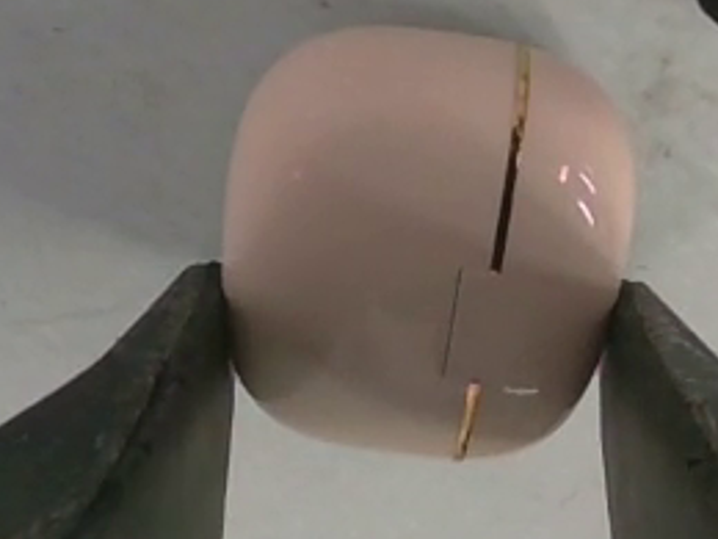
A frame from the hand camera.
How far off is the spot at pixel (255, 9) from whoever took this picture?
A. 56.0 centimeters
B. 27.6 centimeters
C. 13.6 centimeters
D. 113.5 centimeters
C
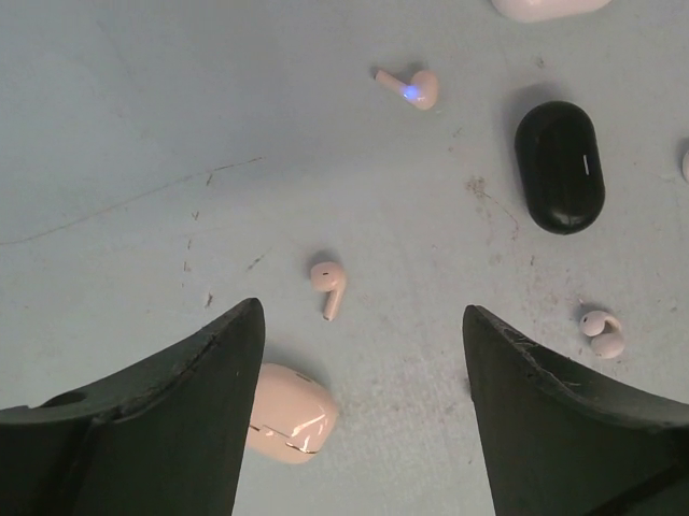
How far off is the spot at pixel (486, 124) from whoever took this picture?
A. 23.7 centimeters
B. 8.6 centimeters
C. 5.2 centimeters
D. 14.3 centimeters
A
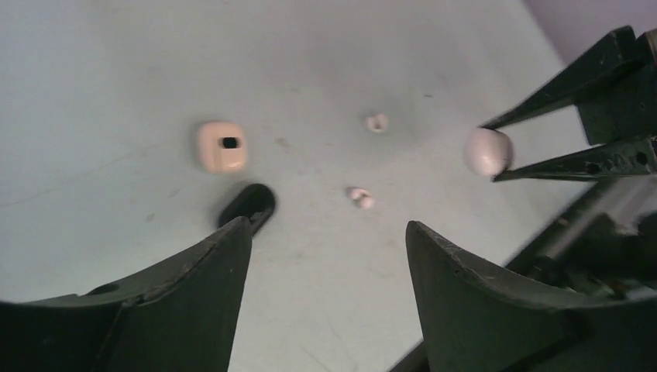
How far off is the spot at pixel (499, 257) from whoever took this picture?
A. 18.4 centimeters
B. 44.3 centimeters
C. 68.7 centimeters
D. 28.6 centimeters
B
